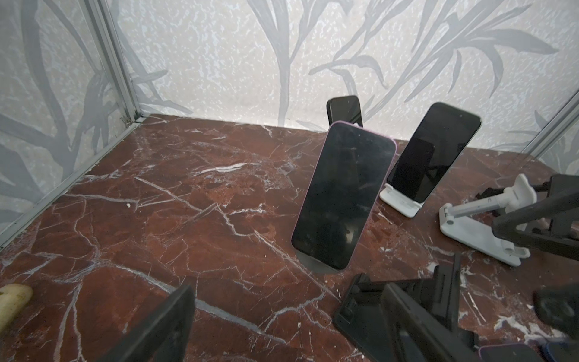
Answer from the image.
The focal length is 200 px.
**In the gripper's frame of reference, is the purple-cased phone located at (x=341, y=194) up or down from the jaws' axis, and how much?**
Down: 25 mm

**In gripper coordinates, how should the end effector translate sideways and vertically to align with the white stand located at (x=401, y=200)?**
Right: 206 mm and down: 110 mm

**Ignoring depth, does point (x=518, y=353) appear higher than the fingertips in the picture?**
No

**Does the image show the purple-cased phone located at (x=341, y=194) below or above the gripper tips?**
Above

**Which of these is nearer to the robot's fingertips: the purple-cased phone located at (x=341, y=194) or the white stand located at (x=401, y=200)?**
The purple-cased phone

